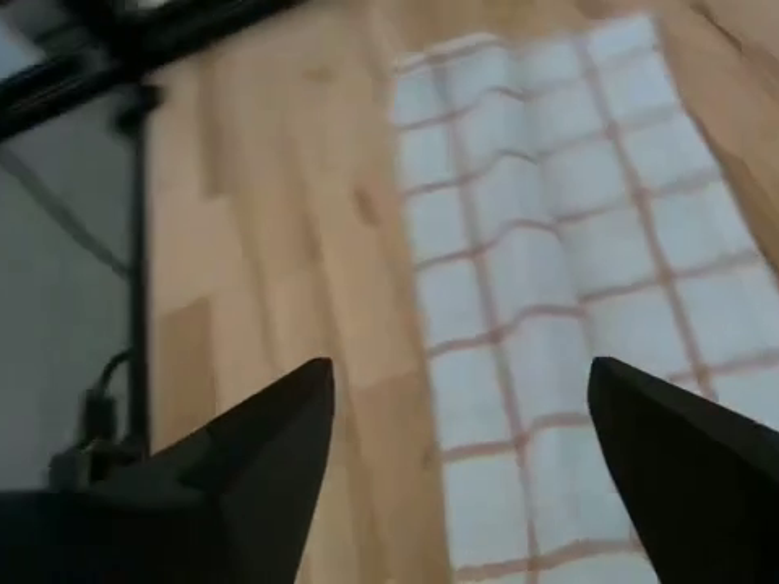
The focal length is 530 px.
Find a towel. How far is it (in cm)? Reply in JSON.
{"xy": [588, 257], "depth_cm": 32.0}
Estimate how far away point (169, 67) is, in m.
0.558
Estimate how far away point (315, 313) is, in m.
0.354
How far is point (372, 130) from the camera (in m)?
0.426
